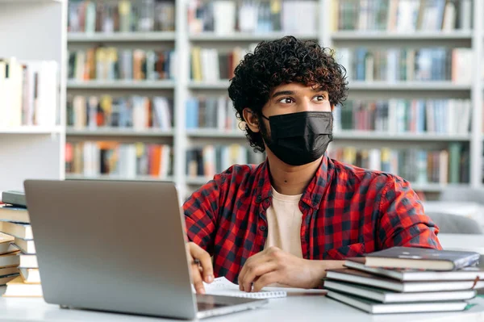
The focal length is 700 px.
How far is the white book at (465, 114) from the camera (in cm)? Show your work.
Endpoints: (466, 100), (463, 133)
True span ≈ 22.8 cm
Span in the image = √((466 - 463)² + (133 - 100)²) = 33 px
Distance from the camera = focal length · true span / span in the image = 700 · 22.8 / 33 = 483.6 cm
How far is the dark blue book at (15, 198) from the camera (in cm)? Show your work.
Endpoints: (1, 198), (25, 200)
True span ≈ 5.4 cm
Span in the image = √((25 - 1)² + (200 - 198)²) = 24 px
Distance from the camera = focal length · true span / span in the image = 700 · 5.4 / 24 = 157.5 cm
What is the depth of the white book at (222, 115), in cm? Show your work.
Endpoints: (221, 96), (221, 129)
True span ≈ 24.1 cm
Span in the image = 129 - 96 = 33 px
Distance from the camera = focal length · true span / span in the image = 700 · 24.1 / 33 = 511.2 cm
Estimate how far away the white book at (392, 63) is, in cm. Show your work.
Endpoints: (392, 49), (391, 82)
True span ≈ 22.8 cm
Span in the image = √((392 - 391)² + (82 - 49)²) = 33 px
Distance from the camera = focal length · true span / span in the image = 700 · 22.8 / 33 = 483.6 cm
